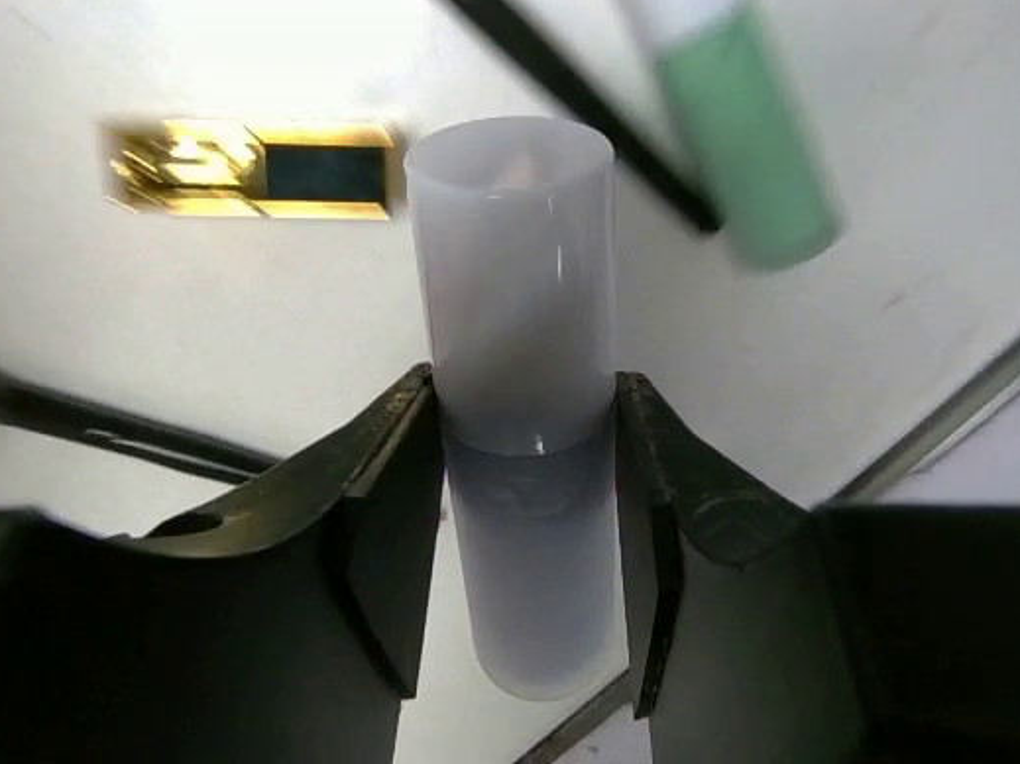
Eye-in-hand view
Prompt: From end to end, how long is the green tube @ (737, 114)?
A: 0.103 m
B: 0.070 m
Response: B

